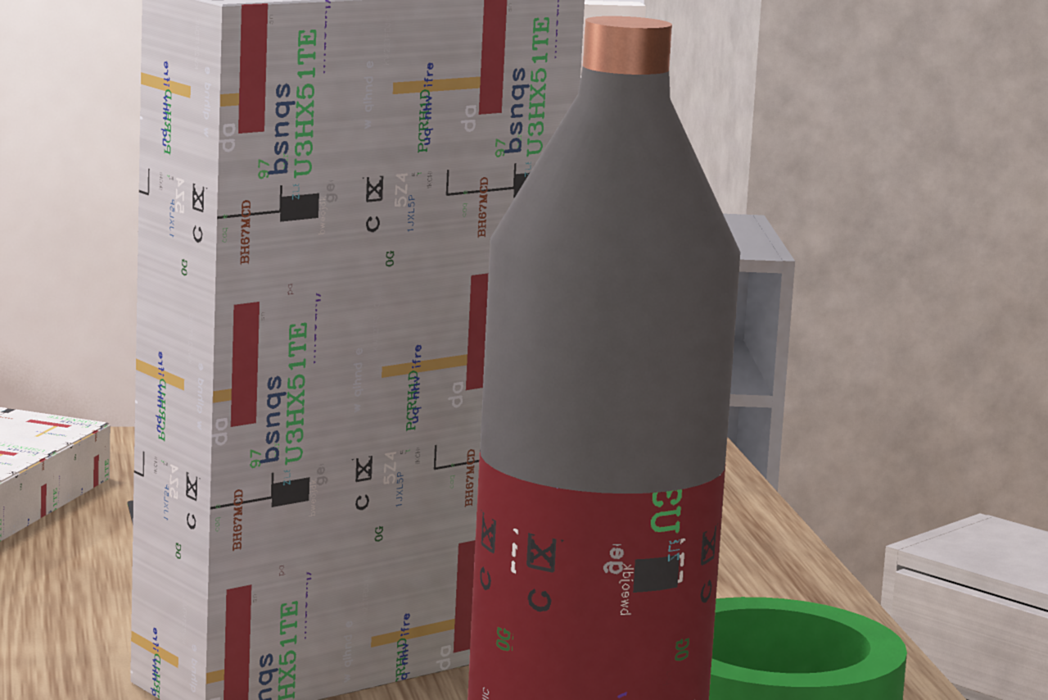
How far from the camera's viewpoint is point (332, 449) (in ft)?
3.759

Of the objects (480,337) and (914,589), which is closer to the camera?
(480,337)

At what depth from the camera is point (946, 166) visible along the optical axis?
3.671 metres

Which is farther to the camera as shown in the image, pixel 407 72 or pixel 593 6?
pixel 593 6

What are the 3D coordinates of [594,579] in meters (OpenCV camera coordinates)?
(0.024, 0.079, 0.960)

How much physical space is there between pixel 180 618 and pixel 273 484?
69 millimetres

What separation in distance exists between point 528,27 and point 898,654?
0.300 metres

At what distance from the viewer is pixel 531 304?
0.947 m

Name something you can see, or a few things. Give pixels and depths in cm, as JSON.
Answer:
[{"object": "bottle", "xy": [605, 400], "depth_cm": 94.4}]

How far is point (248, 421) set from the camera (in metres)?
1.116

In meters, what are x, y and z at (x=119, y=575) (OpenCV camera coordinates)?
(-0.192, 0.106, 1.315)

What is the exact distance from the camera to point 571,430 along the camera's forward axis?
3.112ft

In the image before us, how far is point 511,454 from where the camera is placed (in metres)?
0.964

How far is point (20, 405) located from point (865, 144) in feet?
6.514

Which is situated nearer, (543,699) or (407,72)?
(543,699)

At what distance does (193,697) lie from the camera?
1.140m

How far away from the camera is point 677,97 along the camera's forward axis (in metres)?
3.998

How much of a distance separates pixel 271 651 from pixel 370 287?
6.15 inches
